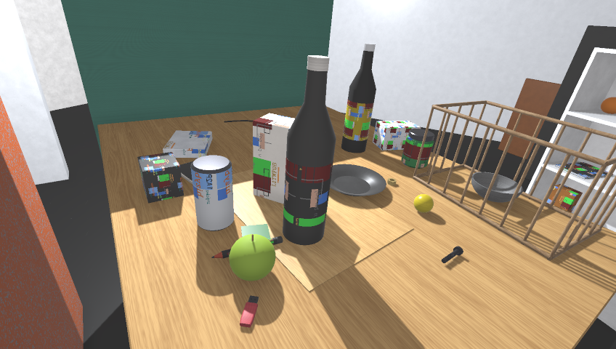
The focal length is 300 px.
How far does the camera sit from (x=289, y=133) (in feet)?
1.484

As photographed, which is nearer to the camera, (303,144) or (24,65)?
(303,144)

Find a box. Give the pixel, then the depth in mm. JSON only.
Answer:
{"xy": [189, 144], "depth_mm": 804}

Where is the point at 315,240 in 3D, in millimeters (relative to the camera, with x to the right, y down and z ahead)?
(13, 114, 520)

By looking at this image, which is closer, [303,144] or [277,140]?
[303,144]

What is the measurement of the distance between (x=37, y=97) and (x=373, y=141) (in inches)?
78.33

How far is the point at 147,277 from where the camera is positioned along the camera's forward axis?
17.02 inches

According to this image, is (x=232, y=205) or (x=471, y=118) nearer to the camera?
(x=232, y=205)

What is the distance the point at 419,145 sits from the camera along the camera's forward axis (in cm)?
80.4

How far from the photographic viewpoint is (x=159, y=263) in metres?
0.457

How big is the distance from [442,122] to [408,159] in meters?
0.141

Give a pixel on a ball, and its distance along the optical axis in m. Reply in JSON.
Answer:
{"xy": [423, 203], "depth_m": 0.618}

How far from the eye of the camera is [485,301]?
0.441m

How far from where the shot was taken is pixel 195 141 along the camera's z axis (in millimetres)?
825

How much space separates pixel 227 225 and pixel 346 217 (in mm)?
230

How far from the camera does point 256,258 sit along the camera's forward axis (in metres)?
0.411

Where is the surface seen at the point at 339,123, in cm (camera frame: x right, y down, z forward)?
(12.2, -19.8, 115.9)

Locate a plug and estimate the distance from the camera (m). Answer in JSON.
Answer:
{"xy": [249, 312], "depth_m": 0.386}

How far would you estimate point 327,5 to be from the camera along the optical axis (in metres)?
1.209

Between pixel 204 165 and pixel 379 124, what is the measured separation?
0.620 meters
